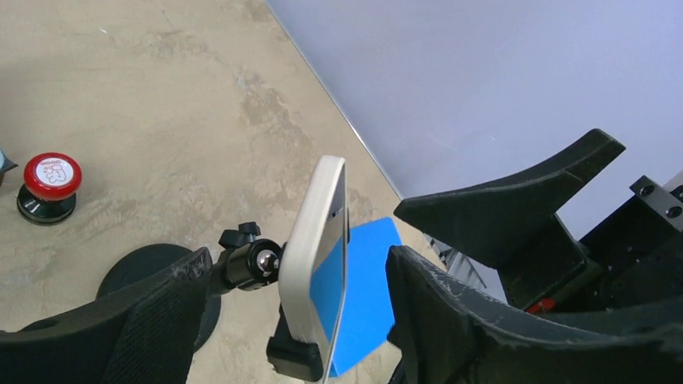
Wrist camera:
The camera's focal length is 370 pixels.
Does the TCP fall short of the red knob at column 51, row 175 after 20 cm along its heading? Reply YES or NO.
NO

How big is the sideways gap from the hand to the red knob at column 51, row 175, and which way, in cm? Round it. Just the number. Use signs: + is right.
-19

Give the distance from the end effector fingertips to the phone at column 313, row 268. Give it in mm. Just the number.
11

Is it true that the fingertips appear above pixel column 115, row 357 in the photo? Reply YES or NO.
YES

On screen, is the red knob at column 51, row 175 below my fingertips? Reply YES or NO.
NO

